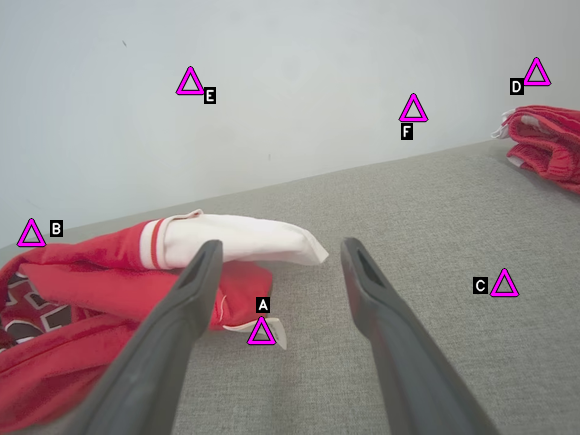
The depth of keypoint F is 0.532 m.
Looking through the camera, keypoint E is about 0.547 m away.
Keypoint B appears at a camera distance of 0.723 m.
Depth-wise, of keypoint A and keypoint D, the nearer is keypoint A.
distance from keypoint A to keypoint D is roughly 0.602 m
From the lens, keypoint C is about 0.187 m away.
